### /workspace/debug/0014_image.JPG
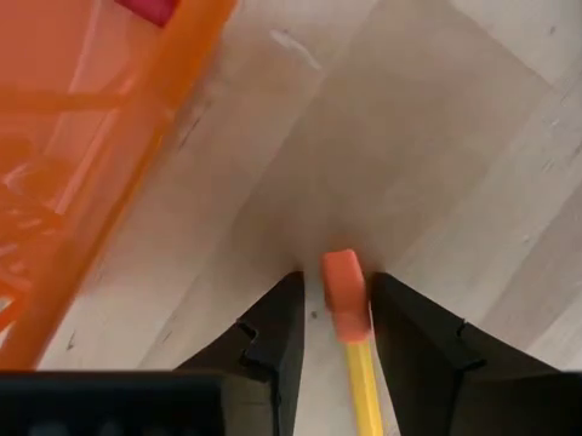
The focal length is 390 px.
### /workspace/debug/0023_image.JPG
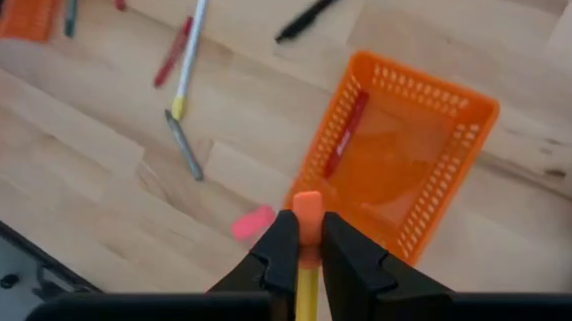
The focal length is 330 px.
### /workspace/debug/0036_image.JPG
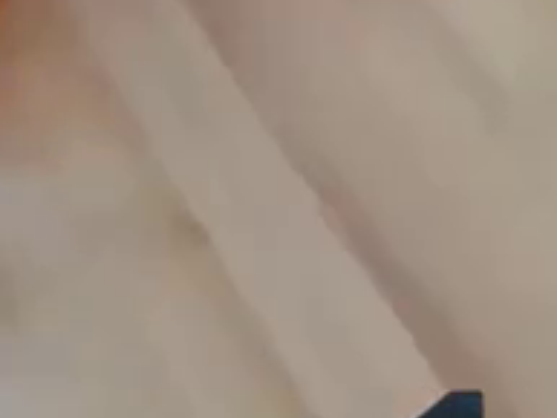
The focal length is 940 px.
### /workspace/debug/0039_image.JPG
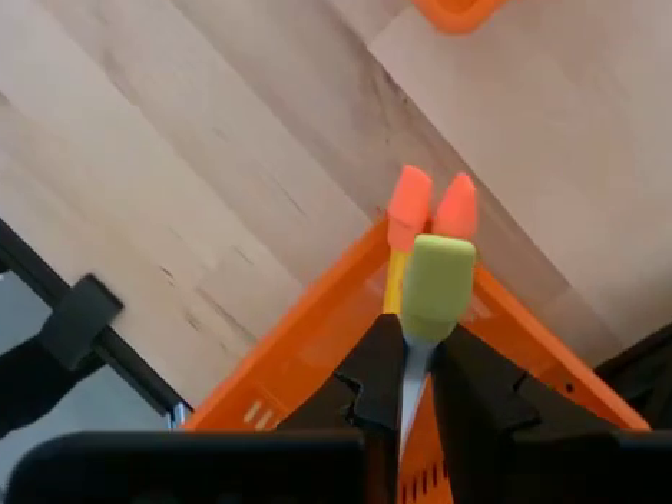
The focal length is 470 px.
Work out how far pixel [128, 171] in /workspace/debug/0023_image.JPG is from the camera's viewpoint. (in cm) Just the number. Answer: 38.3
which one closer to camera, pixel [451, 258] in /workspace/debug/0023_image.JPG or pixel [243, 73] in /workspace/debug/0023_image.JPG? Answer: pixel [451, 258] in /workspace/debug/0023_image.JPG
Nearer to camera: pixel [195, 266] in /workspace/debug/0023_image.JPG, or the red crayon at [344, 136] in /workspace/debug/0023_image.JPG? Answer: red crayon at [344, 136] in /workspace/debug/0023_image.JPG
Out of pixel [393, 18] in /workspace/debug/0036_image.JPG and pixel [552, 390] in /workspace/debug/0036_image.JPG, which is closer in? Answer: pixel [552, 390] in /workspace/debug/0036_image.JPG
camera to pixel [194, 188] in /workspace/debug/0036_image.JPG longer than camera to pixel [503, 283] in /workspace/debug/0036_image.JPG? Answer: yes
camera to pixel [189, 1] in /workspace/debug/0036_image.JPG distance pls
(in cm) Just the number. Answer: 37.9
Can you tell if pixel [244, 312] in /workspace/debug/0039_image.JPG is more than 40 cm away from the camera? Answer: no
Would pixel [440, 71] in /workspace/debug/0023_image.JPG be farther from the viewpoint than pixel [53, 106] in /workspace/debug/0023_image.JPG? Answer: no
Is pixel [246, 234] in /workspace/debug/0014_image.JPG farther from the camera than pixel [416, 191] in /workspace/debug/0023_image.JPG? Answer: no
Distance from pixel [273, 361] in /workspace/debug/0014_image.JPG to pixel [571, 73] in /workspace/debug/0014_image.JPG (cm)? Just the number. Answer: 9.3
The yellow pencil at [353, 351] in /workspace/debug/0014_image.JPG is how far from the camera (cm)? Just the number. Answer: 11.0
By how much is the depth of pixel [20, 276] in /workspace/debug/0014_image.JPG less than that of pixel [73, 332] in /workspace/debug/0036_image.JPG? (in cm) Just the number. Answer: 29.6
